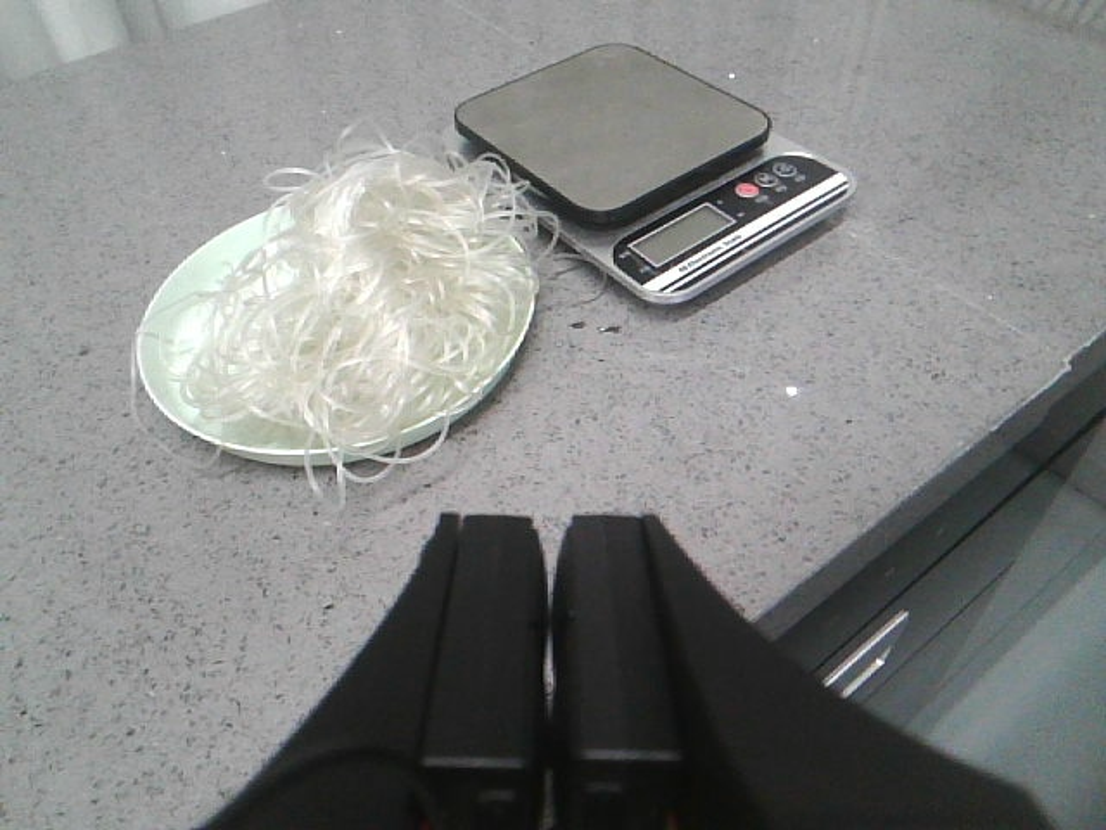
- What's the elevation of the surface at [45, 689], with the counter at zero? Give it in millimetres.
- 0 mm
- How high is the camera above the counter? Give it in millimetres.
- 279 mm
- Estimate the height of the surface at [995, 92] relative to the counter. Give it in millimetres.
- 0 mm
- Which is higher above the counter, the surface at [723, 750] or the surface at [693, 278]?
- the surface at [723, 750]
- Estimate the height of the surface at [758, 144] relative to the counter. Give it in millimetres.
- 30 mm
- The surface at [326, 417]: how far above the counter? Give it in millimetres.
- 38 mm
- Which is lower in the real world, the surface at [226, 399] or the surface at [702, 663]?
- the surface at [226, 399]
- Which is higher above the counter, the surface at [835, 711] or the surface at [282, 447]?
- the surface at [835, 711]
